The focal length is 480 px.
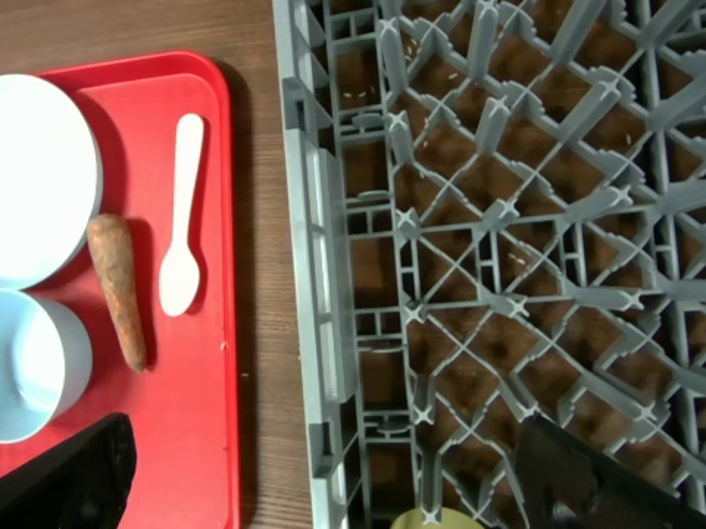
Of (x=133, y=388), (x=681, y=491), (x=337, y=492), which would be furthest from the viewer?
(x=133, y=388)

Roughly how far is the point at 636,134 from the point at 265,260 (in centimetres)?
26.8

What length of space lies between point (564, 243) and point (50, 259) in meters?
0.405

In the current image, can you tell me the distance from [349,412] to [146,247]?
21.0 centimetres

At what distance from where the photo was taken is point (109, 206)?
389 millimetres

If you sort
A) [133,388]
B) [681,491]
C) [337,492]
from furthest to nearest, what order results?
[133,388] > [681,491] > [337,492]

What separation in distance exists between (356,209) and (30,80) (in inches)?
12.01

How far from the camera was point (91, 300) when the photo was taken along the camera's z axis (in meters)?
0.390

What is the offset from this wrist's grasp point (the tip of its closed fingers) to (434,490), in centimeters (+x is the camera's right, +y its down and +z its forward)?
(5.5, 10.2, 19.6)

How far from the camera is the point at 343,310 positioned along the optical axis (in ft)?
1.035

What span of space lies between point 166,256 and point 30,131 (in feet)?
0.587

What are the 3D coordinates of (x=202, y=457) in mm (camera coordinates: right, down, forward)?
(-118, 152, 367)

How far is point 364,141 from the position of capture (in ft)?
1.132

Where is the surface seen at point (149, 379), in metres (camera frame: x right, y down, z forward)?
(-0.165, 0.094, 0.377)

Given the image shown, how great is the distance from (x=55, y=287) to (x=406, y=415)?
313 millimetres

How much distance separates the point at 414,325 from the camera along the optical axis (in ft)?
1.111

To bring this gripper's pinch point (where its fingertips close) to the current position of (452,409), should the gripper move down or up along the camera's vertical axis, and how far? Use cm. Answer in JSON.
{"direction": "down", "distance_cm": 6.3}

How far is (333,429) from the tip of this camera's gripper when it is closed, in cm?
19.3

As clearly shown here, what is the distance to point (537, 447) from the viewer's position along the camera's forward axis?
0.088 meters

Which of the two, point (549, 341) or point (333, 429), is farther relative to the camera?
point (549, 341)

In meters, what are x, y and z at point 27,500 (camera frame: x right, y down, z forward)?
(-0.043, 0.031, 0.059)

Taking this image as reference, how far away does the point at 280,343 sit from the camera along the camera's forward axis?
1.183ft

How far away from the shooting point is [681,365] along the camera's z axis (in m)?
0.305

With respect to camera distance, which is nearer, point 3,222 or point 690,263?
point 690,263

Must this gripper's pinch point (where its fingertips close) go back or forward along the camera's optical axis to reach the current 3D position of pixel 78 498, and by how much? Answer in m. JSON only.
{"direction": "back", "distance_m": 0.023}

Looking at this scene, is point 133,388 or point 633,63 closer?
point 633,63

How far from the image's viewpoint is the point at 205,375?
368mm
